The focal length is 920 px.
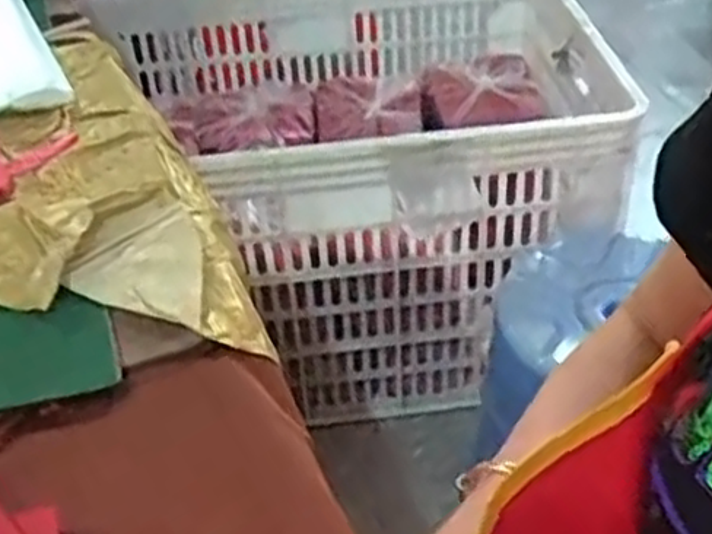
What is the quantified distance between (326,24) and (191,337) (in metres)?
0.950

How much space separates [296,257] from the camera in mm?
1043

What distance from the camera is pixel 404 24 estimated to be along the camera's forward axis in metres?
1.419

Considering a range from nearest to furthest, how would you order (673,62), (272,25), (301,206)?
(301,206)
(272,25)
(673,62)

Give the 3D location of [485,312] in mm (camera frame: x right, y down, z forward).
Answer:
(158, 56, 1126)

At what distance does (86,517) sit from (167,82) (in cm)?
110.2

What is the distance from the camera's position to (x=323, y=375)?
114.7 centimetres

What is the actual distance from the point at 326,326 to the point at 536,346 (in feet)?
0.834

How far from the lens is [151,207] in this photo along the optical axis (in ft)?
2.064

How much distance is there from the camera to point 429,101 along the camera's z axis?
134.2 cm

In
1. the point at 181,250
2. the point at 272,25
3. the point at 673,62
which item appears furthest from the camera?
the point at 673,62

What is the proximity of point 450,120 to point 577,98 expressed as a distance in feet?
0.594

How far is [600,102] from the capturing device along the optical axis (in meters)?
1.178

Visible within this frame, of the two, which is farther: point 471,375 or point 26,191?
point 471,375

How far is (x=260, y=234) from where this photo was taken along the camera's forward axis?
1039mm

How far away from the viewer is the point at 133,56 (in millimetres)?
1395

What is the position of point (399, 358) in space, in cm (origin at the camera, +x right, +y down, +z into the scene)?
(5.4, 11.4, 115.3)

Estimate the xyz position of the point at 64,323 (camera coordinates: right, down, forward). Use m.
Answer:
(-0.175, 0.034, 0.557)

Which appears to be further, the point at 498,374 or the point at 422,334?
the point at 422,334

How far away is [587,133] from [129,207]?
1.788 ft

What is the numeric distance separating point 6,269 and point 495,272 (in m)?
0.628

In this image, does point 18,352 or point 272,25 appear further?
point 272,25

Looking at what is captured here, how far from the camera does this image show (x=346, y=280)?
105.8cm
